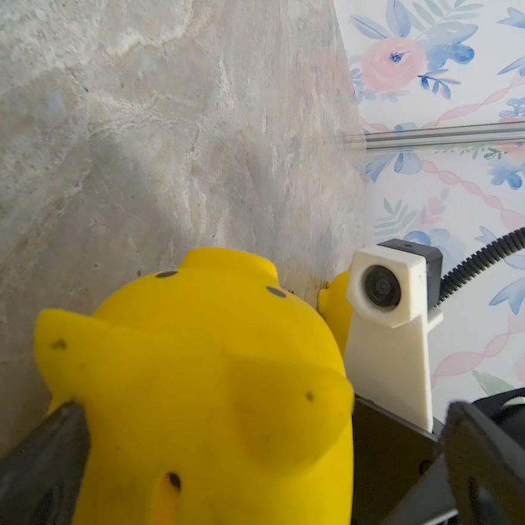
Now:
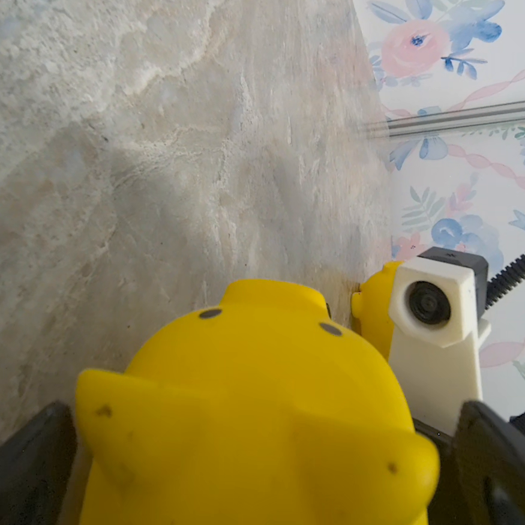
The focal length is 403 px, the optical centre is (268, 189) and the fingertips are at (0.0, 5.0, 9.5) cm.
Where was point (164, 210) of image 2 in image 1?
[137, 166]
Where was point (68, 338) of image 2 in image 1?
[38, 261]
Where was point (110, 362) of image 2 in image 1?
[76, 295]
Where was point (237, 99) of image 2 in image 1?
[214, 81]
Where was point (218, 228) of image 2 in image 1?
[188, 195]
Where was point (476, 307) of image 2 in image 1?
[427, 293]
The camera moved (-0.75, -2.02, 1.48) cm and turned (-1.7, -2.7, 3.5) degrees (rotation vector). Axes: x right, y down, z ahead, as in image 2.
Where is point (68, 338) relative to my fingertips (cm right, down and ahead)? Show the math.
Same point in image 1: (38, 261)
Lens distortion: small
Corrected for the turn = (38, 261) rotated by (1.7, 2.7, -3.5) degrees = (68, 260)
Disparity in y = 260 - 338 = -78 px
Pixels from centre = 260 - 189 = 71 px
Depth = (focal length · move down - pixels from centre · move ahead) / disparity = (403 · (-2.02) - 71 · 1.48) / (-78) = (-814.06 - 105.08) / (-78) = -919.14 / (-78) = 11.8 cm
Right of the camera ≈ -5.9 cm
Down from the camera ≈ 4.1 cm
From the fingertips = (right, down, depth) - fingertips = (-5.9, 4.1, 11.8) - (0.0, 5.0, 9.5) = (-5.9, -0.9, 2.3) cm
Would the fingertips close on that exact spot? no
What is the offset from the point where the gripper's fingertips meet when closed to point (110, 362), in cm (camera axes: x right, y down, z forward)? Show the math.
Same point in image 1: (76, 295)
Lens distortion: small
Corrected for the turn = (76, 295) rotated by (1.7, 2.7, -3.5) degrees = (106, 291)
Disparity in y = 291 - 362 = -71 px
Pixels from centre = 291 - 189 = 102 px
Depth = (focal length · move down - pixels from centre · move ahead) / disparity = (403 · (-2.02) - 102 · 1.48) / (-71) = (-814.06 - 150.96) / (-71) = -965.02 / (-71) = 13.6 cm
Right of the camera ≈ -5.3 cm
Down from the camera ≈ 5.5 cm
From the fingertips = (right, down, depth) - fingertips = (-5.3, 5.5, 13.6) - (0.0, 5.0, 9.5) = (-5.3, 0.5, 4.1) cm
Would the fingertips close on that exact spot? no
